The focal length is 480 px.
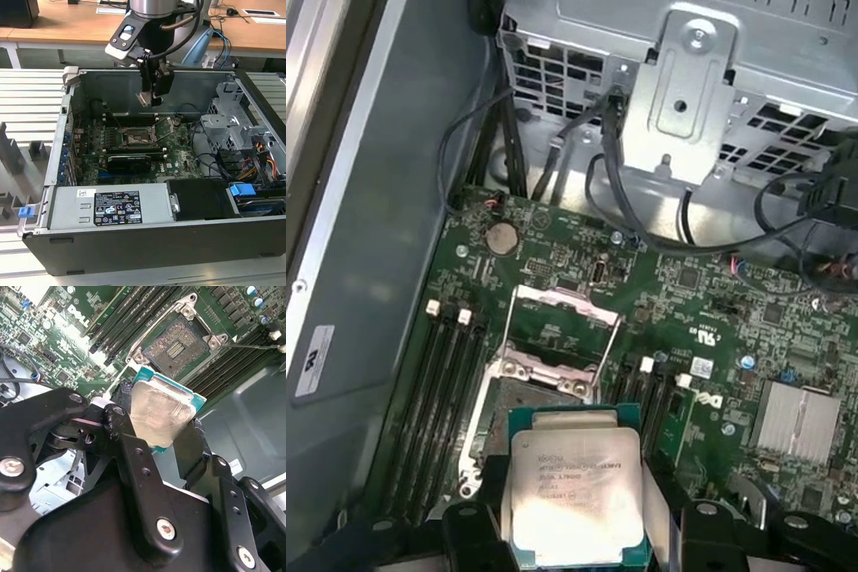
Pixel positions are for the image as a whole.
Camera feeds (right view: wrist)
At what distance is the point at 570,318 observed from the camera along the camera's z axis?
0.998 ft

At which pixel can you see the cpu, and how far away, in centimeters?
(577, 493), 15.3 centimeters

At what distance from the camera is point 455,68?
25.8 cm

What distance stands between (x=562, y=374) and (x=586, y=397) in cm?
2.1

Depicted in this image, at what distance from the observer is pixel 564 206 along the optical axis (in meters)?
0.324

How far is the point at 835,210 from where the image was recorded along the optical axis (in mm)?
247

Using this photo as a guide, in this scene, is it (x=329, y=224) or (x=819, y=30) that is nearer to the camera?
(x=329, y=224)

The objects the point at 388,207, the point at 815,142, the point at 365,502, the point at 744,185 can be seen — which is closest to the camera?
the point at 388,207

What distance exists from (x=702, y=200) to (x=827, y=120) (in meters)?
0.096

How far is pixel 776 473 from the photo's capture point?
29.9 cm

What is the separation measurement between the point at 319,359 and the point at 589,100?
0.685ft

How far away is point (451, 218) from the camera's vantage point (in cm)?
30.8

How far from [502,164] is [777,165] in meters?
0.181

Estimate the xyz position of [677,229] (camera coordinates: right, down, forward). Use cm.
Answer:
(7.1, -3.8, 32.4)

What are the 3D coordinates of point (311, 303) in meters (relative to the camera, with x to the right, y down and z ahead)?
(-0.090, 0.006, 0.159)

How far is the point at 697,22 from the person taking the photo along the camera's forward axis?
23.6 centimetres

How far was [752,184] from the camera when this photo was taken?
333 millimetres
